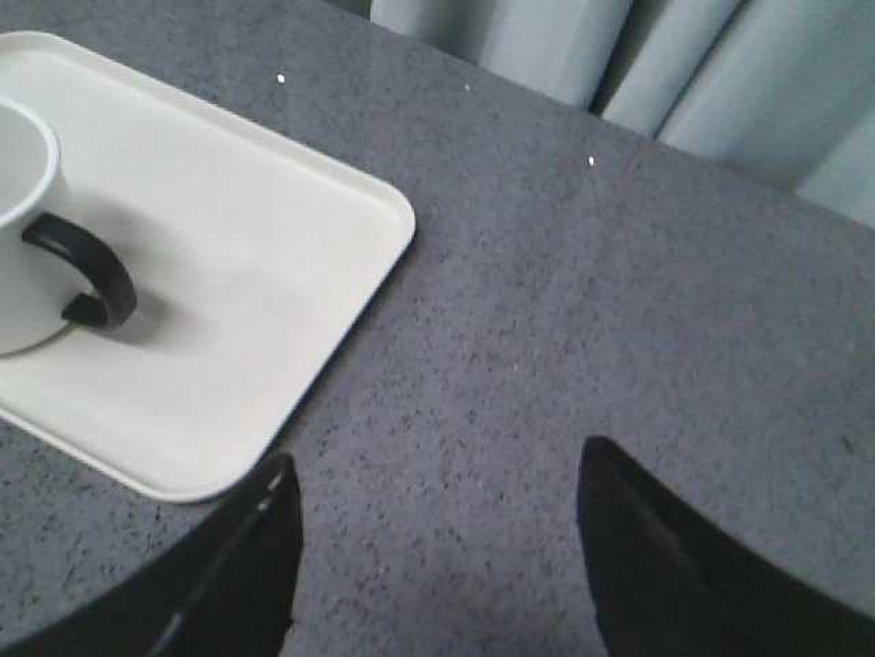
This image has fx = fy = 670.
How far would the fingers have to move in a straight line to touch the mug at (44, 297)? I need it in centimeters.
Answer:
25.9 cm, roughly.
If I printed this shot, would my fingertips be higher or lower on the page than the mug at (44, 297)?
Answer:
The fingertips are lower in the shot.
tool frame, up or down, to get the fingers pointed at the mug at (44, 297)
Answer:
The gripper should go down.
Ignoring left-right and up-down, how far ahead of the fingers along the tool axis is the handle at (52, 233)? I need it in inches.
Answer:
Looks like 6.5 in.
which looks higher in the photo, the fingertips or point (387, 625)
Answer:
The fingertips are higher in the photo.
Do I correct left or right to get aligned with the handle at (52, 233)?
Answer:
For the handle at (52, 233), it's left.
